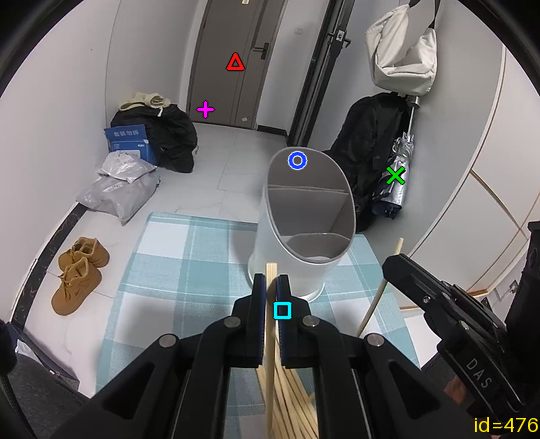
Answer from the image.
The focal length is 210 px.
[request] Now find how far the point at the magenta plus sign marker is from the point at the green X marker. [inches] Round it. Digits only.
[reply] 93
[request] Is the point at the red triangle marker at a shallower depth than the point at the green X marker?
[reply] no
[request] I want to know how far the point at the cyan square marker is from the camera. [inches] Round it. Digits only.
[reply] 3
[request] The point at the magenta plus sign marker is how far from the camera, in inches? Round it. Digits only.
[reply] 82
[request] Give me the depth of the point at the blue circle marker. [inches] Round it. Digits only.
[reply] 9
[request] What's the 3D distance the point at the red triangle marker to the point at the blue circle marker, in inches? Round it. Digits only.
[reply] 91
